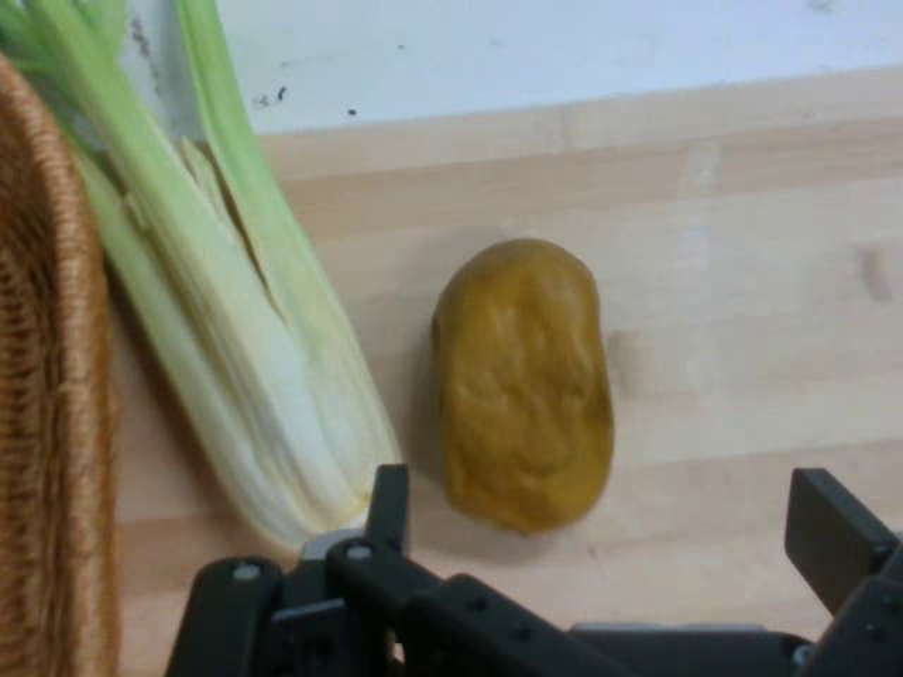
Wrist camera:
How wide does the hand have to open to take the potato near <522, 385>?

~5.1 centimeters

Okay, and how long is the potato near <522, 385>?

~9.3 centimeters

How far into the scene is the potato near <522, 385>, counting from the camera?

~25.1 centimeters

